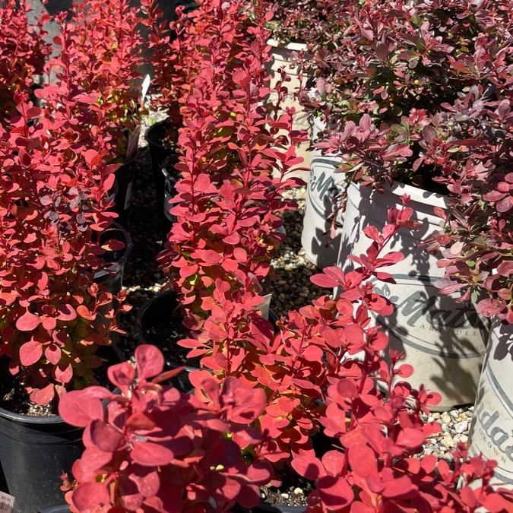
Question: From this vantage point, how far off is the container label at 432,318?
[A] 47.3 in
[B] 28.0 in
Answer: A

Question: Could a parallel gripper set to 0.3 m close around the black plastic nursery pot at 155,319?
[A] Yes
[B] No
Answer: A

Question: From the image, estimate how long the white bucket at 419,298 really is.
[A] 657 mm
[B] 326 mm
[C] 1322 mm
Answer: B

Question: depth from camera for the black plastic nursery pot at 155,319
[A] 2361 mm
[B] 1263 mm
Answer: B

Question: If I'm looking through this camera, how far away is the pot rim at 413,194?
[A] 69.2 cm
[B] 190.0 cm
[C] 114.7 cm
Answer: C

